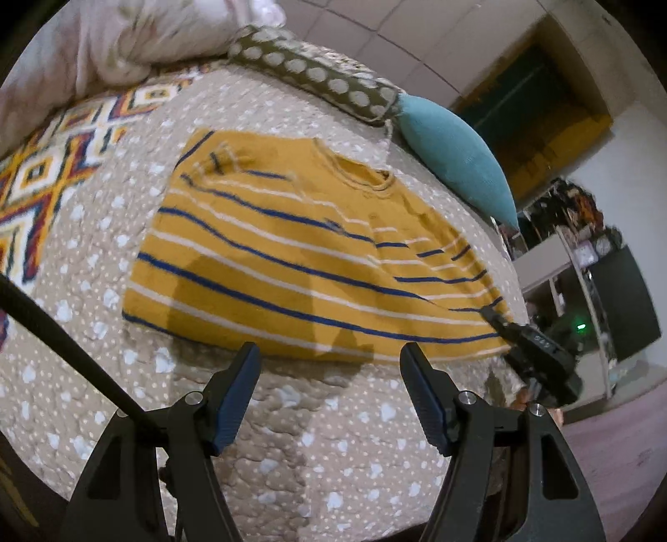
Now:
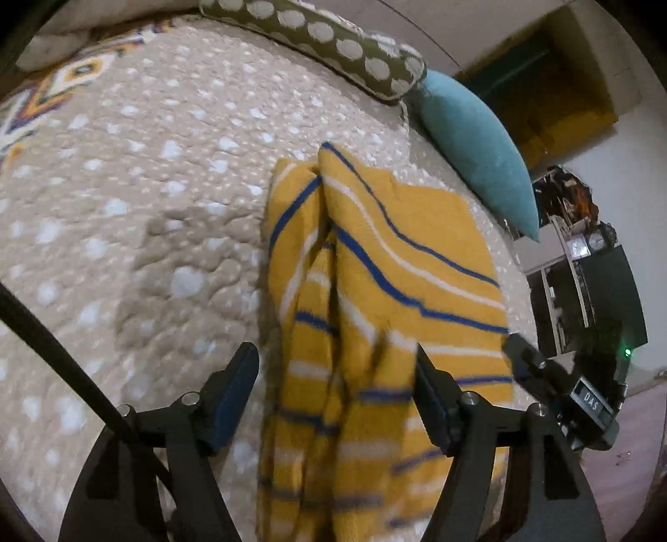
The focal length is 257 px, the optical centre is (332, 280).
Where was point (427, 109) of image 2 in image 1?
[402, 125]
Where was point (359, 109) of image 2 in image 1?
[347, 129]
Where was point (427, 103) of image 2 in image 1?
[401, 120]
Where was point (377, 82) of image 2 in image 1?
[360, 109]
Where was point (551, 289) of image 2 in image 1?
[560, 296]
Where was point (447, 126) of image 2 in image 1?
[417, 137]
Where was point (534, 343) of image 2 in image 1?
[516, 312]
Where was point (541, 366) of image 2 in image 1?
moved
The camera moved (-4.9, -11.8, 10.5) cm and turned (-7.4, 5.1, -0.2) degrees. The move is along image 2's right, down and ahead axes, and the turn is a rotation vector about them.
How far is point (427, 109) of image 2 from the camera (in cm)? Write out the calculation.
Same point in image 1: (402, 125)
Lens distortion: too large to triangulate
Estimated depth ≈ 37.0 cm
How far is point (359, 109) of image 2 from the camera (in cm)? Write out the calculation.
Same point in image 1: (347, 129)
Lens distortion: too large to triangulate
Estimated depth ≈ 32.5 cm
